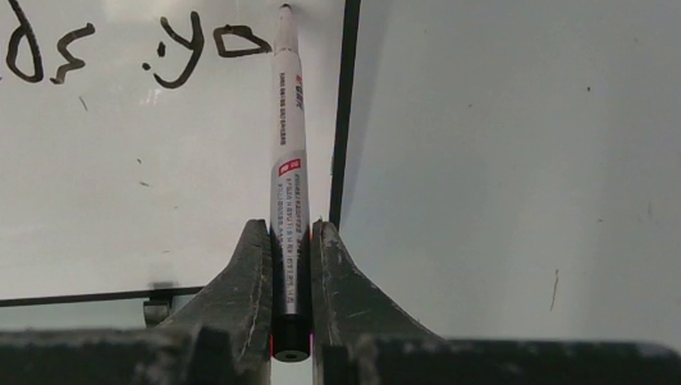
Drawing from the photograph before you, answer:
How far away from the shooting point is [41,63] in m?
0.202

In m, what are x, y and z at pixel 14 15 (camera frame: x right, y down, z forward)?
(-0.118, -0.064, 0.188)

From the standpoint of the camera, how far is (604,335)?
0.343 m

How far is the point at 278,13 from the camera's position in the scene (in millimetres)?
206

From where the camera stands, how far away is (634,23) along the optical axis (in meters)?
0.374

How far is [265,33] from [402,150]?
15.1 centimetres

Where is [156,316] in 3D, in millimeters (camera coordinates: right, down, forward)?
(-99, 67, 291)

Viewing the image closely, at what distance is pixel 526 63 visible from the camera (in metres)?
0.360

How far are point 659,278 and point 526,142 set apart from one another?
0.114m

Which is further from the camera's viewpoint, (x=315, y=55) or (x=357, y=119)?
(x=357, y=119)

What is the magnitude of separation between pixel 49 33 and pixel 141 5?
0.037 m

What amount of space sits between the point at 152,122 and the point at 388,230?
0.161m

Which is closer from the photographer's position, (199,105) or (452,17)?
(199,105)

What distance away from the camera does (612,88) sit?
14.37 inches

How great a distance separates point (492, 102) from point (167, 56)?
0.217m

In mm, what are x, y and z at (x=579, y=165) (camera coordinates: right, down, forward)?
(148, -17, 355)

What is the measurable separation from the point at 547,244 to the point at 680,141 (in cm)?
11.4

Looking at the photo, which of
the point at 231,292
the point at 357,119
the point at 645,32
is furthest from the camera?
the point at 645,32

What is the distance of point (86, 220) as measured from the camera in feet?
0.844

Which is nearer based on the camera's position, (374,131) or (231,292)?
(231,292)

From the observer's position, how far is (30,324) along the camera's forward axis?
30.1 centimetres

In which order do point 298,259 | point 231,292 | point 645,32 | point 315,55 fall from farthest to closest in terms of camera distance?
1. point 645,32
2. point 315,55
3. point 298,259
4. point 231,292

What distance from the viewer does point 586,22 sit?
36.9 cm
